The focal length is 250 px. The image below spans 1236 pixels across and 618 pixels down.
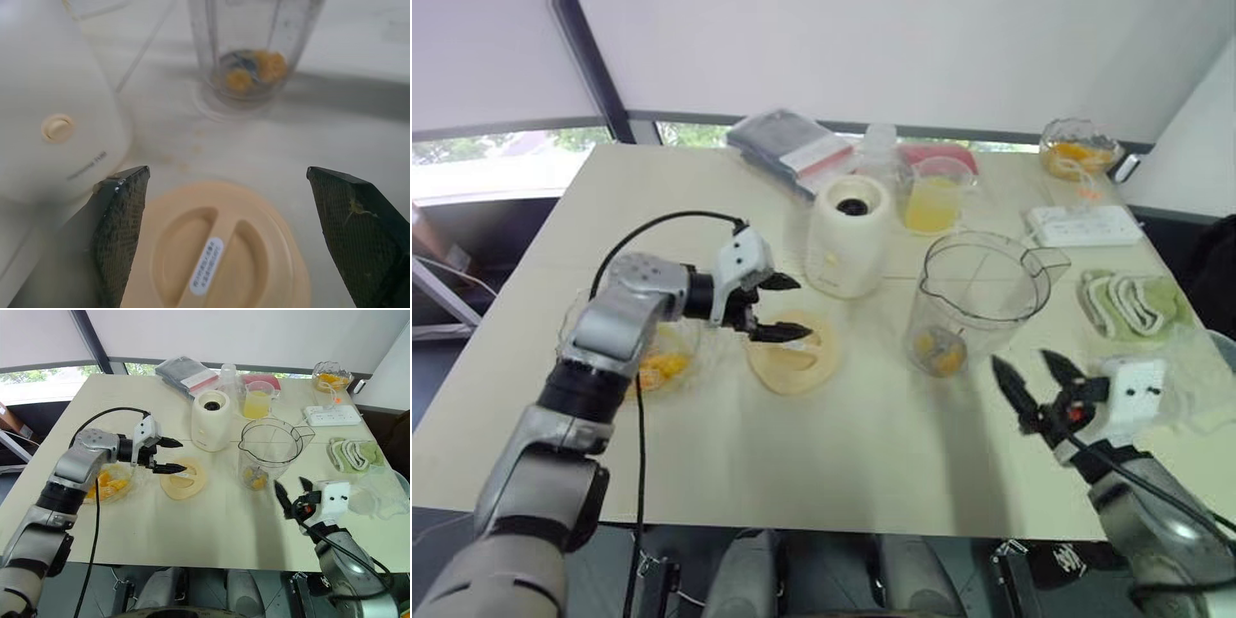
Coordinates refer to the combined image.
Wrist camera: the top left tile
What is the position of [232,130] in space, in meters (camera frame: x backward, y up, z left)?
(-0.274, 0.026, -0.031)

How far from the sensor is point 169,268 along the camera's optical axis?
182mm

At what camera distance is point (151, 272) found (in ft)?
0.59

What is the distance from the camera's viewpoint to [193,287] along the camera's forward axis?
16.6 centimetres

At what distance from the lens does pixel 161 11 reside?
16.31 inches

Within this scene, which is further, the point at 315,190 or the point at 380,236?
the point at 315,190

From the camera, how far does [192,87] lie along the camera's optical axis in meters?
0.31

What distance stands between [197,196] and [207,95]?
0.466ft

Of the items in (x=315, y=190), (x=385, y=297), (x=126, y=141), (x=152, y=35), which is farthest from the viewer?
(x=152, y=35)

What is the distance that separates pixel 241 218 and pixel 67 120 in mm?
148

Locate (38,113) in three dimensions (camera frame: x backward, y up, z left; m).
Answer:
(-0.165, 0.027, 0.108)

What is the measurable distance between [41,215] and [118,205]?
208 millimetres

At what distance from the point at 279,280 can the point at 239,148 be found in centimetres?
12.7

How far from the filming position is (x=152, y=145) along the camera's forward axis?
26.7cm

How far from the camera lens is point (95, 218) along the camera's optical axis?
0.203 ft

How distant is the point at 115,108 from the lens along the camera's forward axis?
234 mm

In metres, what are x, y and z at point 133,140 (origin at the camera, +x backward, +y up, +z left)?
(-0.272, 0.015, 0.074)

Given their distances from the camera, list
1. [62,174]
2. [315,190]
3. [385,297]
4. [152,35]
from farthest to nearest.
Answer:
[152,35]
[62,174]
[315,190]
[385,297]

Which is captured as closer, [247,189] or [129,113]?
[247,189]

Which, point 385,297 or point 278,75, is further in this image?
point 278,75

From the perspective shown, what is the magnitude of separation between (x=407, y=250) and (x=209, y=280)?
0.14 m

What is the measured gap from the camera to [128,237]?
0.08 metres

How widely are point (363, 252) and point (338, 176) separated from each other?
0.93 inches
